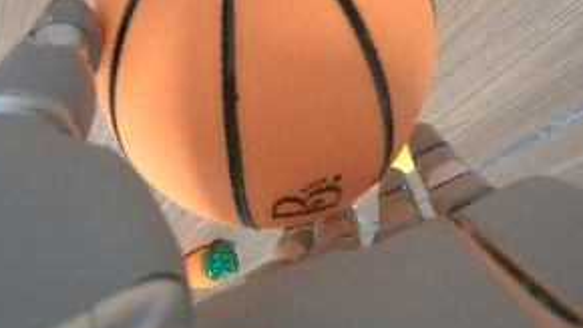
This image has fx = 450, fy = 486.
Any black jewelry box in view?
no

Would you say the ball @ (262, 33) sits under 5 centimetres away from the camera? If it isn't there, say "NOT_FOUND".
no

